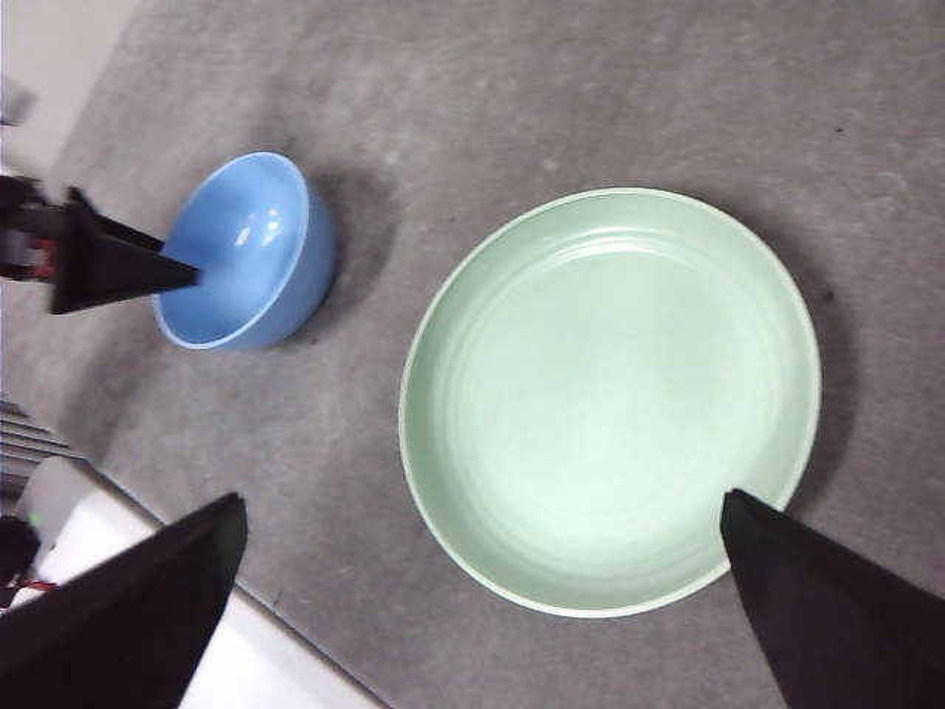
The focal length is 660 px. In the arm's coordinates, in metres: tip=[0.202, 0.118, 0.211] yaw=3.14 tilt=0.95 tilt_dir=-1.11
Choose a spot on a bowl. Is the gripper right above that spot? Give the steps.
Bowl: at (244, 250)
Going straight down, the gripper lands at: (733, 600)
Gap right in the image ≈ -0.297 m
Gap up in the image ≈ 0.248 m
Image right, in the arm's axes = (cos(yaw), sin(yaw)) = (cos(3.14), sin(3.14)) = (-1.000, 0.002)
Image up, in the arm's axes = (-sin(yaw), cos(yaw)) = (-0.002, -1.000)
Move = gap right × image right + gap up × image up = -0.297 × (-1.000, 0.002) + 0.248 × (-0.002, -1.000) = (0.297, -0.249) m
Goal = tip + move = (0.202, 0.118) + (0.297, -0.249) = (0.499, -0.131) m
Distance to move = √(0.297² + (-0.249)²) = 0.388 m
Lined up (within 0.02 m)? 0.388 ≥ 0.02, so no
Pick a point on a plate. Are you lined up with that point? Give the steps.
Plate: at (606, 392)
Going straight down, the gripper lands at: (733, 600)
Gap right in the image ≈ -0.041 m
Gap up in the image ≈ 0.095 m
Image right, in the arm's axes = (cos(yaw), sin(yaw)) = (cos(3.14), sin(3.14)) = (-1.000, 0.002)
Image up, in the arm's axes = (-sin(yaw), cos(yaw)) = (-0.002, -1.000)
Move = gap right × image right + gap up × image up = -0.041 × (-1.000, 0.002) + 0.095 × (-0.002, -1.000) = (0.041, -0.095) m
Goal = tip + move = (0.202, 0.118) + (0.041, -0.095) = (0.243, 0.023) m
Distance to move = √(0.041² + (-0.095)²) = 0.103 m
Lined up (within 0.02 m)? 0.103 ≥ 0.02, so no
